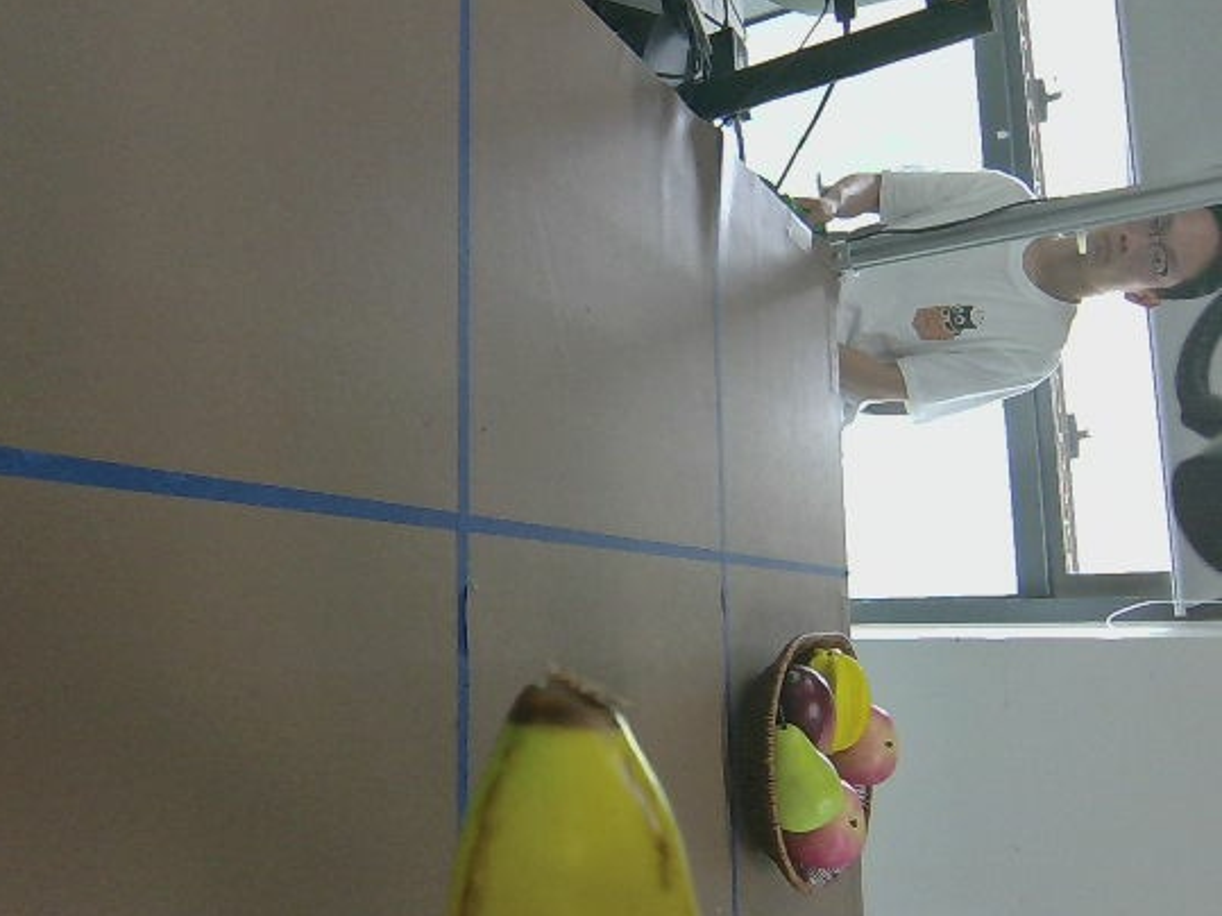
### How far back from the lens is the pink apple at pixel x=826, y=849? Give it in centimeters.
91.9 centimeters

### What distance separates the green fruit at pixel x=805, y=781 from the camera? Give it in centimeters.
87.6 centimeters

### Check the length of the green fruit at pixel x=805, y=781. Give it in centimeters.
7.5 centimeters

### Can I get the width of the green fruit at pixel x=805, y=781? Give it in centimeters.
5.2 centimeters

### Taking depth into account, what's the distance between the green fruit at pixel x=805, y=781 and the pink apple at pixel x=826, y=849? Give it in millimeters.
88 millimeters

